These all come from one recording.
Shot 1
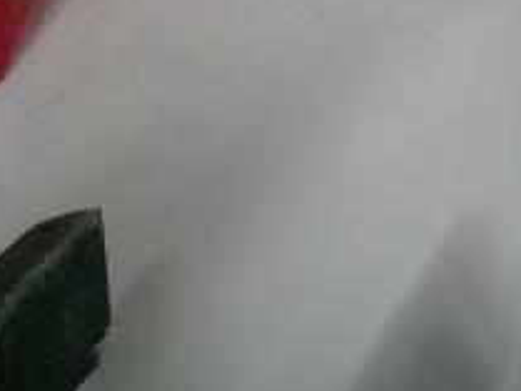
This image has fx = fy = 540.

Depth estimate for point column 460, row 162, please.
13.2 cm
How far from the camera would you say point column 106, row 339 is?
10.5 cm
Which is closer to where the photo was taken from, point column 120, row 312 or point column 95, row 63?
point column 120, row 312
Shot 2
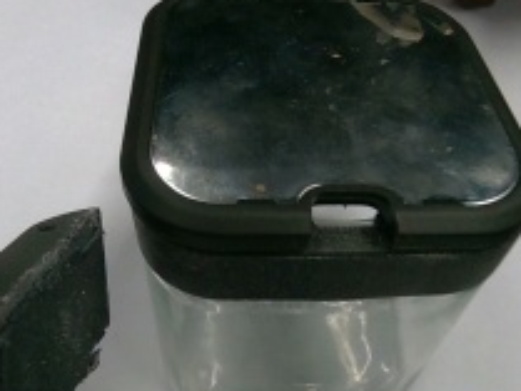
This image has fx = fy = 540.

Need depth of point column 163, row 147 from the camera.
9.3 cm
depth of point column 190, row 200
8.6 cm
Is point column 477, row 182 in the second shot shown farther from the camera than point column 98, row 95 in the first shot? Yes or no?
no
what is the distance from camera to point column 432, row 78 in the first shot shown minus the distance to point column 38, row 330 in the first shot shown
7.5 cm
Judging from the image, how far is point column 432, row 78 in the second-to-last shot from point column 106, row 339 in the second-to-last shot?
10.4 cm
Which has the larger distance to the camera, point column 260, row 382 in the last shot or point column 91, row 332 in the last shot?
point column 260, row 382 in the last shot
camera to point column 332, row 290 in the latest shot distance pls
9.5 cm
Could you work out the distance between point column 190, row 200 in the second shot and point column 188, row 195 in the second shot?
0.1 cm
